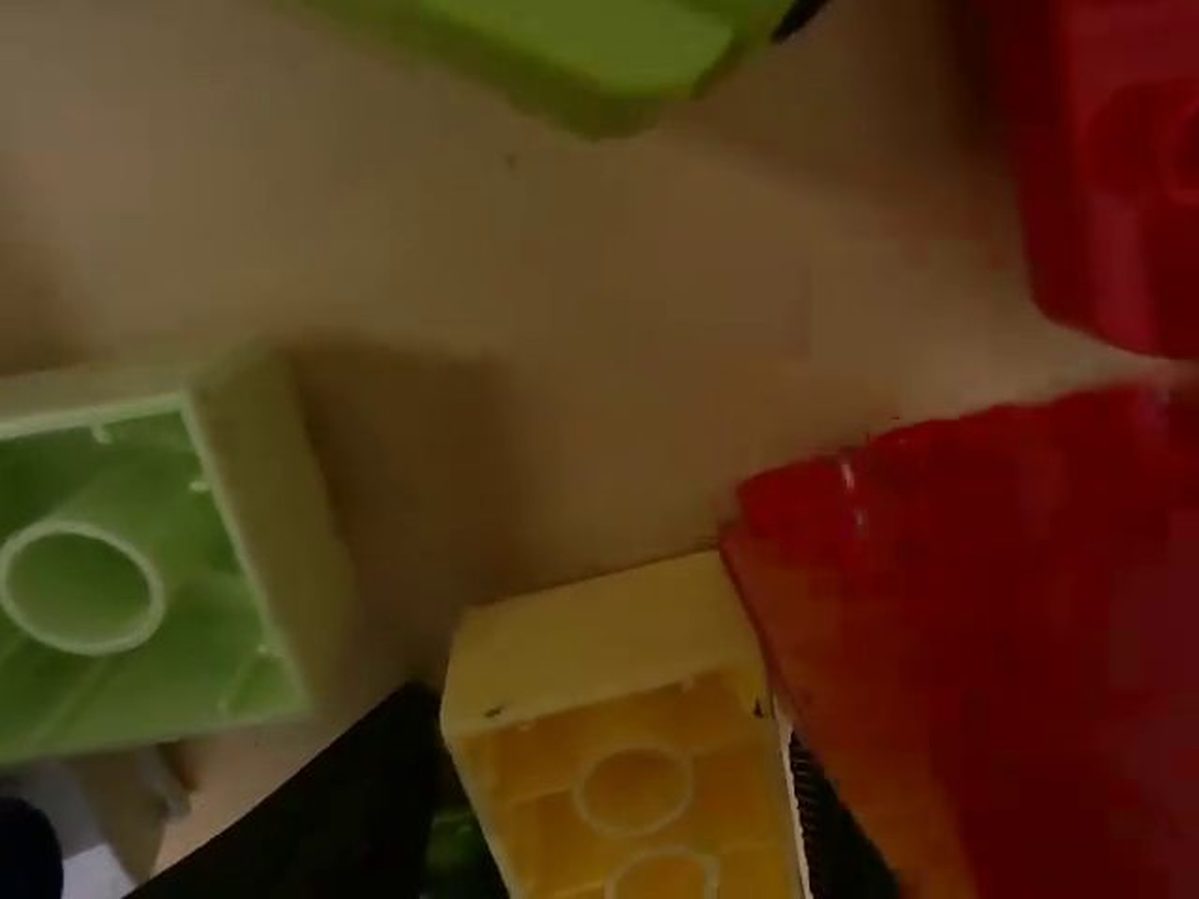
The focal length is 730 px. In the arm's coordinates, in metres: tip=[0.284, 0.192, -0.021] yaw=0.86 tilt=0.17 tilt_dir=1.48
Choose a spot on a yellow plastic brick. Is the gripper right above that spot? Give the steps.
Yellow plastic brick: at (628, 751)
Going straight down, the gripper lands at: (619, 722)
Gap right in the picture: about -0.001 m
Gap up in the picture: about 0.007 m (measured parallel to the ground, though from here the point appears below the landing spot)
Picture right, in the arm's axes = (cos(yaw), sin(yaw)) = (cos(0.86), sin(0.86)) = (0.652, 0.758)
Picture up, in the arm's axes = (-sin(yaw), cos(yaw)) = (-0.758, 0.652)
Move = gap right * picture right + gap up * picture up = -0.001 * (0.652, 0.758) + 0.007 * (-0.758, 0.652) = (-0.006, 0.004) m
Target = tip + move = (0.284, 0.192) + (-0.006, 0.004) = (0.278, 0.196) m
Distance to move = sqrt((-0.006)^2 + 0.004^2) = 0.007 m
Lined up (within 0.02 m)? 0.007 < 0.02, so yes
